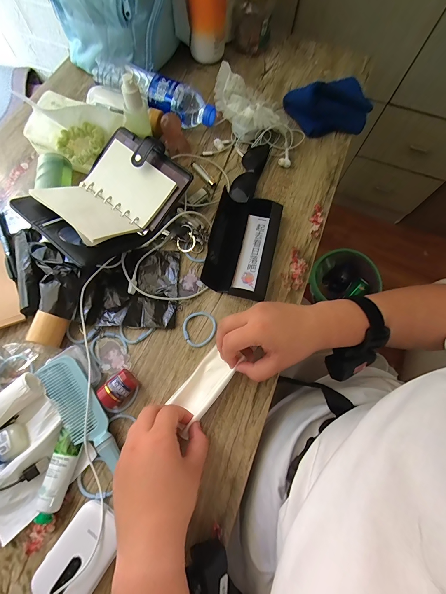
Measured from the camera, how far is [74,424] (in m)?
0.323

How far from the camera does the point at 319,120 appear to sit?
1.611 ft

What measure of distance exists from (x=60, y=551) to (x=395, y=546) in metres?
0.321

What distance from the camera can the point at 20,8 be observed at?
64.5 cm

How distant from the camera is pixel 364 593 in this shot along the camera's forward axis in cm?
14.9

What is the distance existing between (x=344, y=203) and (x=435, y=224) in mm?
411

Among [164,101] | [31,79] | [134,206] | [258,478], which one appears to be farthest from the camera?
[31,79]

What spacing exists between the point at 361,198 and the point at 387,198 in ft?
0.344

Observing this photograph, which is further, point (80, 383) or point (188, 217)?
point (188, 217)

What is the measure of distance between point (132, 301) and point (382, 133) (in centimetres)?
113.4

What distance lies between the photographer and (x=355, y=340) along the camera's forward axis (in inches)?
12.99

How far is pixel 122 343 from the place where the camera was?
1.214ft

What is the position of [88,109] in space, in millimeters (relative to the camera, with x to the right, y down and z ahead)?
(-201, -281, 408)

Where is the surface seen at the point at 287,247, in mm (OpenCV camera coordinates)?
(104, -79, 433)

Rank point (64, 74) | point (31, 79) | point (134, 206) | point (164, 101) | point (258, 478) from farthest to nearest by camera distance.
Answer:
1. point (31, 79)
2. point (64, 74)
3. point (164, 101)
4. point (134, 206)
5. point (258, 478)

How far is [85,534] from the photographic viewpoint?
0.942 feet

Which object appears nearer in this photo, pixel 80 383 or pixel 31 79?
pixel 80 383

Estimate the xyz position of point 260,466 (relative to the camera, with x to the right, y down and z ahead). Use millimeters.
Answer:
(48, 220, 352)

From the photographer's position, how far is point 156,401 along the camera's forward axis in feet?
1.150

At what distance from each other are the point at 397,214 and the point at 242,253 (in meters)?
1.156

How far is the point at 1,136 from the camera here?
0.478 m

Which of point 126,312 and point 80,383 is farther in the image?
point 126,312

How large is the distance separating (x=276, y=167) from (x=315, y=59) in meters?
0.314
